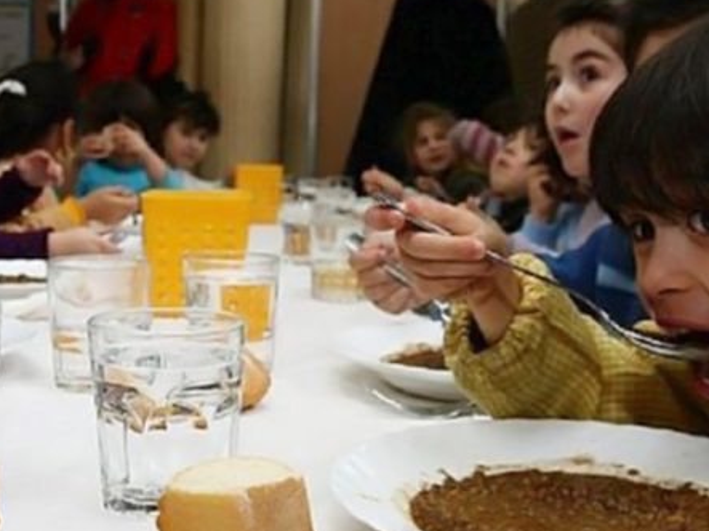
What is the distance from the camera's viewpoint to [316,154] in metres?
7.78

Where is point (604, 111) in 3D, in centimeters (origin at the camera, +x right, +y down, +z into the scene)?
(21, -13, 94)

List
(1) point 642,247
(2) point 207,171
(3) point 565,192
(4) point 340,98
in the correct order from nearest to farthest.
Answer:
(1) point 642,247 → (3) point 565,192 → (2) point 207,171 → (4) point 340,98

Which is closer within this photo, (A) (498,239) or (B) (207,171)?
(A) (498,239)

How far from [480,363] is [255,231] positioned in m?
1.88

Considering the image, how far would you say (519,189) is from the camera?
11.6 feet

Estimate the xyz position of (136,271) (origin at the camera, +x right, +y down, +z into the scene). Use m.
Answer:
(-0.22, 0.01, 1.12)

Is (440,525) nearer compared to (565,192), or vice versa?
(440,525)

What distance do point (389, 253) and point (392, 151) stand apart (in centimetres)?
455

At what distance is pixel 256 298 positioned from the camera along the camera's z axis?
110 cm

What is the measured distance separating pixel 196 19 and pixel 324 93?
1747 millimetres

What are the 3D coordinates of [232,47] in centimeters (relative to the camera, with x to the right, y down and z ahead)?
(-60, -107, 551)

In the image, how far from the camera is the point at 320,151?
307 inches

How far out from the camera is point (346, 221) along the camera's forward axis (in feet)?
7.19

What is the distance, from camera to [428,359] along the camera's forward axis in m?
1.11

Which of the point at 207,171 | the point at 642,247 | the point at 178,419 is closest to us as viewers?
the point at 178,419

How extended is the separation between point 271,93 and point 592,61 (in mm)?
3607

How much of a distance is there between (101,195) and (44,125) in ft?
3.91

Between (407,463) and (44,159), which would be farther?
(44,159)

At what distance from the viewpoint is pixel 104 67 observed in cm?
607

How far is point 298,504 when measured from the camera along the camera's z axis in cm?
61

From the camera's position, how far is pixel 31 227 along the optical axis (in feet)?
8.60

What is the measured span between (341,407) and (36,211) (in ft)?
7.27
